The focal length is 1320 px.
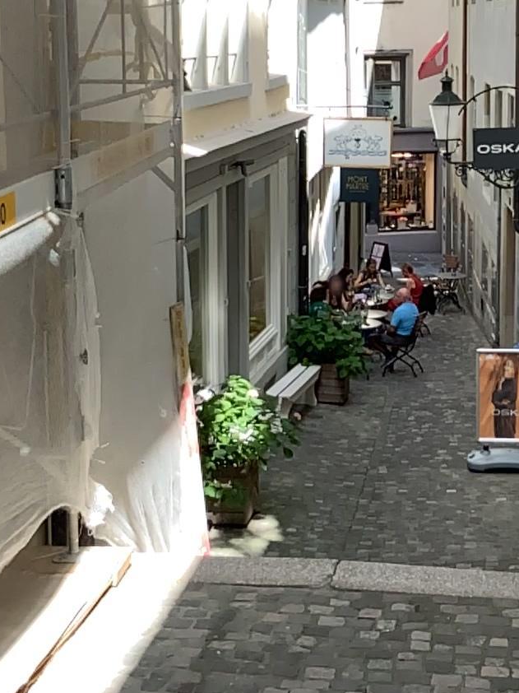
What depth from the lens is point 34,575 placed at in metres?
4.84

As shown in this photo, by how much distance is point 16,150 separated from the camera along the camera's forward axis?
4.76 metres

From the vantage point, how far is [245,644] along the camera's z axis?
15.8 feet

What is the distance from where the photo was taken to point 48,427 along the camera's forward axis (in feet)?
16.4
